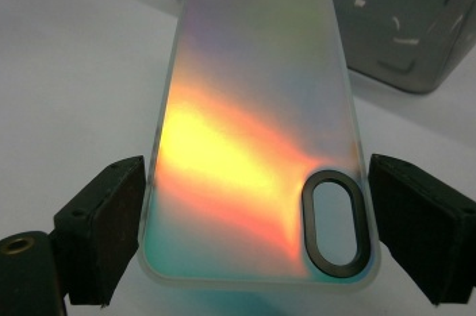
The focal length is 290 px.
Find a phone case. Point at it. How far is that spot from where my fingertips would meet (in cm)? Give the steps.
Where the fingertips would meet: at (253, 176), depth ≈ 11.2 cm
Phone case: at (257, 138), depth ≈ 10.7 cm
Forward = object depth - fingertip depth = 10.7 - 11.2 = -0.5 cm
Right of the fingertips ≈ 0.1 cm
Down from the fingertips ≈ -1.4 cm
Straight-line distance = √(forward² + right² + down²) = √((-0.5)² + 0.1² + (-1.4)²) = 1.5 cm
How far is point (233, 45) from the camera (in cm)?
14.4
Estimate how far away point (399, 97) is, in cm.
19.1
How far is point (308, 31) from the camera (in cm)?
15.3
